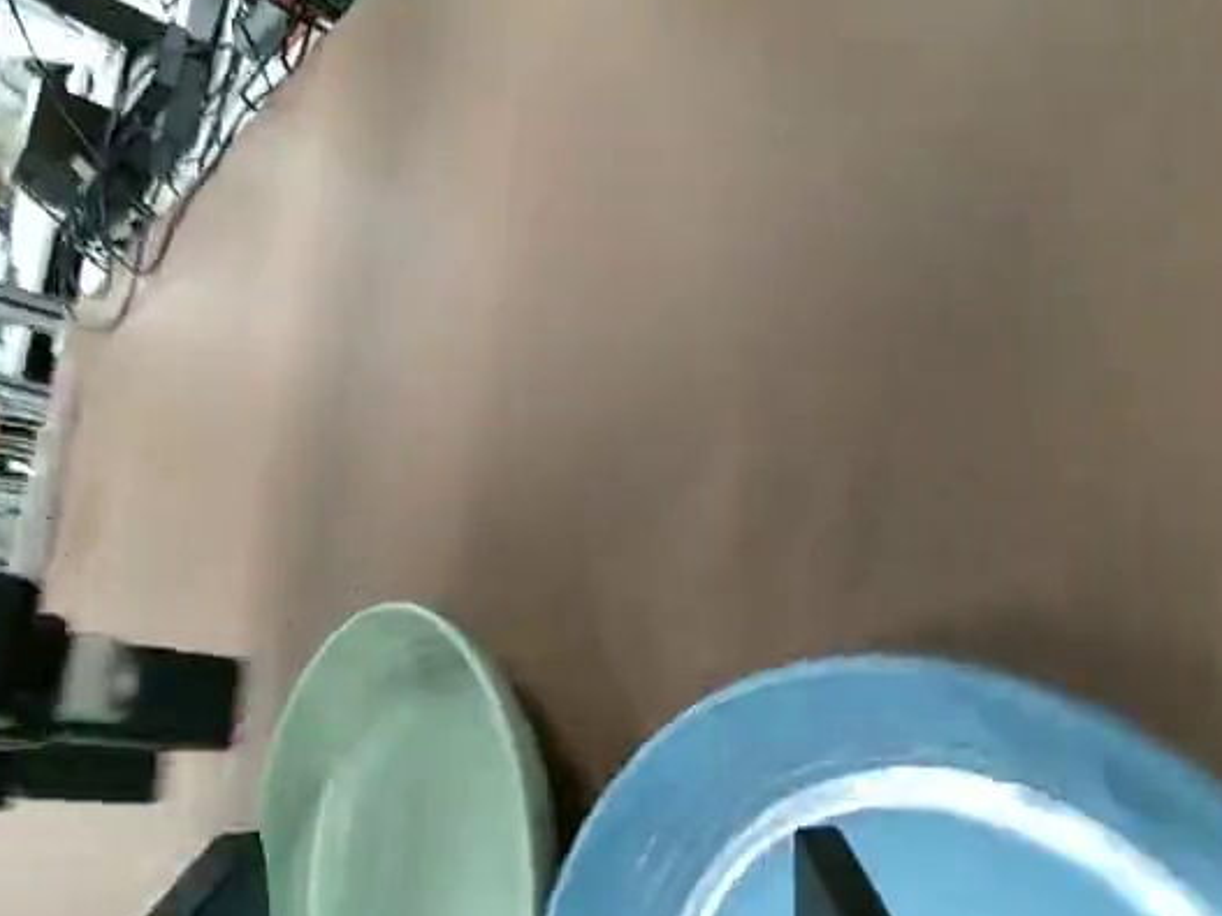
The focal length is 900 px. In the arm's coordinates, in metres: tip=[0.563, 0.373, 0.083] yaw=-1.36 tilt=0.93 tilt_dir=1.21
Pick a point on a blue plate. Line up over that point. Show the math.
Blue plate: pixel (1014, 822)
Where the gripper would land: (823, 834)
Gap right in the image ~ 0.047 m
Gap up in the image ~ 0.002 m
Image right, in the arm's axes = (cos(yaw), sin(yaw)) = (cos(-1.36), sin(-1.36)) = (0.209, -0.978)
Image up, in the arm's axes = (-sin(yaw), cos(yaw)) = (0.978, 0.209)
Move = gap right * image right + gap up * image up = 0.047 * (0.209, -0.978) + 0.002 * (0.978, 0.209) = (0.012, -0.046) m
New position = tip + move = (0.563, 0.373) + (0.012, -0.046) = (0.575, 0.327) m
Distance to move = sqrt(0.012**2 + (-0.046)**2) = 0.048 m
Lined up already (within 0.02 m)? 0.048 >= 0.02, so no
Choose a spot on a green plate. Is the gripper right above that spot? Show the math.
Green plate: pixel (406, 826)
Where the gripper would land: (823, 834)
Gap right in the image ~ -0.187 m
Gap up in the image ~ 0.004 m
Image right, in the arm's axes = (cos(yaw), sin(yaw)) = (cos(-1.36), sin(-1.36)) = (0.209, -0.978)
Image up, in the arm's axes = (-sin(yaw), cos(yaw)) = (0.978, 0.209)
Move = gap right * image right + gap up * image up = -0.187 * (0.209, -0.978) + 0.004 * (0.978, 0.209) = (-0.035, 0.184) m
New position = tip + move = (0.563, 0.373) + (-0.035, 0.184) = (0.528, 0.557) m
Distance to move = sqrt((-0.035)**2 + 0.184**2) = 0.187 m
Lined up (within 0.02 m)? 0.187 >= 0.02, so no
